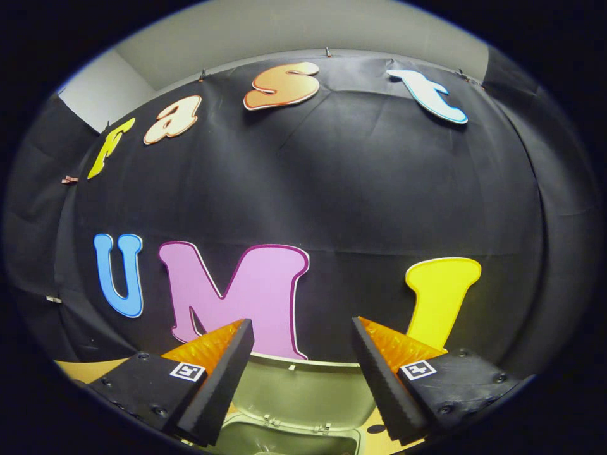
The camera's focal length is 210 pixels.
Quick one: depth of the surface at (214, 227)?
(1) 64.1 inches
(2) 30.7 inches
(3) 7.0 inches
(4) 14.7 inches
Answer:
(4)
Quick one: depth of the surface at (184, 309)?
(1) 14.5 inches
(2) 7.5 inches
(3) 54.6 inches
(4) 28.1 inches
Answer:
(1)
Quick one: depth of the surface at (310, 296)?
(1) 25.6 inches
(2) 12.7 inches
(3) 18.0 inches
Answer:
(2)
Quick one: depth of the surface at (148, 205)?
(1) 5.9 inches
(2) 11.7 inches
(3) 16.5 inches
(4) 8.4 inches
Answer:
(3)
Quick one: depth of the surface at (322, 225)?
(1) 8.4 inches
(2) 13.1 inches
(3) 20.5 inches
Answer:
(2)
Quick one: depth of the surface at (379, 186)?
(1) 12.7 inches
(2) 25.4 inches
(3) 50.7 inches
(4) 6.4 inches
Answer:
(1)
